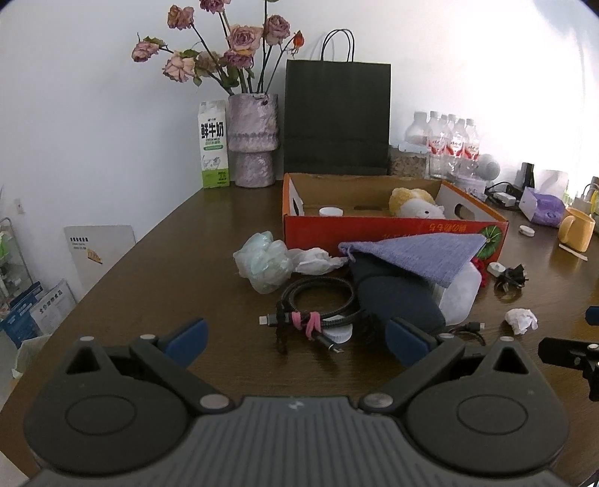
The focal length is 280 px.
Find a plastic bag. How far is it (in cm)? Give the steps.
Position in the image: (262, 261)
Edges: (245, 242), (284, 281)
Apparent size = √((284 − 245)² + (281 − 242)²) = 55 px
True size ≈ 5.9 cm
Depth = focal length × true size / apparent size = 280 × 5.9 / 55 = 30.0 cm
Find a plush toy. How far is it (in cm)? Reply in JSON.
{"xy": [414, 208], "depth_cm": 43.2}
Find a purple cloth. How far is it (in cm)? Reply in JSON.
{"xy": [433, 256], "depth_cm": 23.8}
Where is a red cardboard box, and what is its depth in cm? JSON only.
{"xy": [362, 196], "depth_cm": 53.8}
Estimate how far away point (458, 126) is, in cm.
65.6
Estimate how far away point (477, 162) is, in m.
0.675
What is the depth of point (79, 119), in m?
0.708
